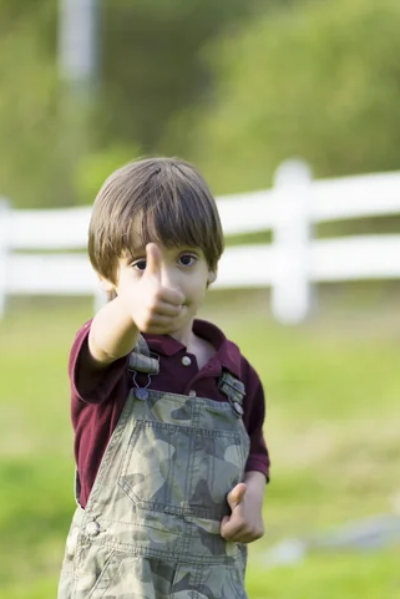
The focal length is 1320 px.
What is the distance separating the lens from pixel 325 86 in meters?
15.9

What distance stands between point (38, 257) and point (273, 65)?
425cm

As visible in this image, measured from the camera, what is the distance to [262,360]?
29.0 ft

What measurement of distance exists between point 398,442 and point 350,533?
1638mm

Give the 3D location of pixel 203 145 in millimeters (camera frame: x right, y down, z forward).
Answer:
(54, -2243, 19185)

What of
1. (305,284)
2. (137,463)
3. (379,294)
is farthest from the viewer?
(379,294)

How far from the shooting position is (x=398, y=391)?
779 centimetres

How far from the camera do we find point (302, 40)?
53.2ft

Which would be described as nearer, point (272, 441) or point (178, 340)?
point (178, 340)

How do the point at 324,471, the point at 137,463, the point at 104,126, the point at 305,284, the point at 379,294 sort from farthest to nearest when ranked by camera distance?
the point at 104,126 > the point at 379,294 > the point at 305,284 > the point at 324,471 > the point at 137,463

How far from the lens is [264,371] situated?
27.9 feet

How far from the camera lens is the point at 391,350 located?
29.8 ft

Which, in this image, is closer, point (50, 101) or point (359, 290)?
point (359, 290)

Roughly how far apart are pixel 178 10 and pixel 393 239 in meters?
20.3

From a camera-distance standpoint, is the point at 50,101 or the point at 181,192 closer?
the point at 181,192

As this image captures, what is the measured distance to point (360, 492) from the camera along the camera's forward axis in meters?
6.44

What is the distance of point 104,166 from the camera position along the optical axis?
458 inches

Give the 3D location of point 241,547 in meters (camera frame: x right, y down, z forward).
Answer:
(0.08, 0.50, 2.68)

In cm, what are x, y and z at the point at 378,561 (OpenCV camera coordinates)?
(66, 97, 491)

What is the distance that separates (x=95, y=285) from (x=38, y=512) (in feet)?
24.8

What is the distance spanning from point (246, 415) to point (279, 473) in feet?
13.4

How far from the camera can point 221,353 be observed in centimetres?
265

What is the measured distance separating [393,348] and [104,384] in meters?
6.88
